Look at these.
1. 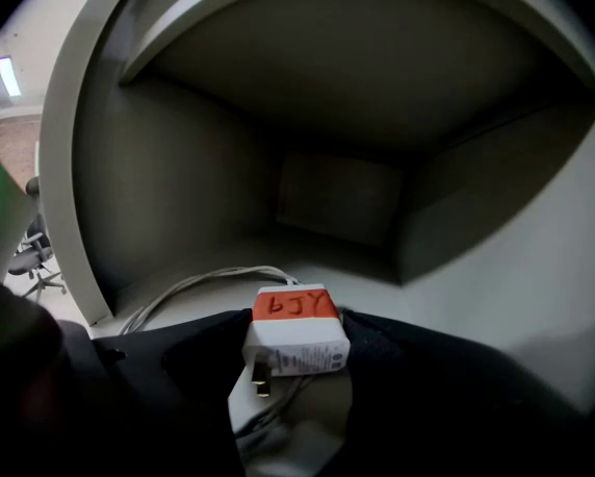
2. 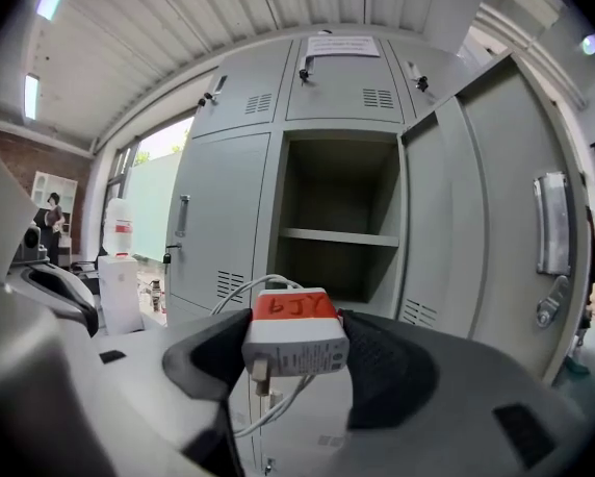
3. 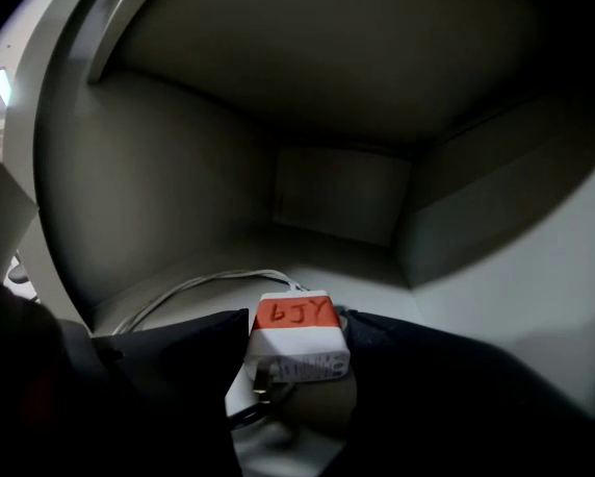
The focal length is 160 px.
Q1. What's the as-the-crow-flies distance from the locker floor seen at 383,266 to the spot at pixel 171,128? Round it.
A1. 34 cm.

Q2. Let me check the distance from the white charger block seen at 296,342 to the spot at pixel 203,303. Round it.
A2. 10 cm.

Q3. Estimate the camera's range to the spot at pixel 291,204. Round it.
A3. 37 cm.

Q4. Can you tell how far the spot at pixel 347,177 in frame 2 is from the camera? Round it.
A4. 56 cm.

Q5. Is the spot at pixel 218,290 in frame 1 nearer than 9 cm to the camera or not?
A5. No.

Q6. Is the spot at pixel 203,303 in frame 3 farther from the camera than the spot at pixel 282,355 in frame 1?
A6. Yes.

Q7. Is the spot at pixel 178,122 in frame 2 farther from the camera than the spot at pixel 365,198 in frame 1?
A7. Yes.

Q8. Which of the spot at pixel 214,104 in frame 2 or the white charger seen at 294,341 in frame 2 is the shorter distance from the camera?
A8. The white charger seen at 294,341 in frame 2.

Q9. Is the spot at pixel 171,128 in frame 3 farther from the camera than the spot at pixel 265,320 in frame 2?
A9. Yes.

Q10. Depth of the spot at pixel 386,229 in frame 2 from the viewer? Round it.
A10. 39 cm.

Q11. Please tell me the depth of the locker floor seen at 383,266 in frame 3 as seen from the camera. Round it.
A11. 24 cm.

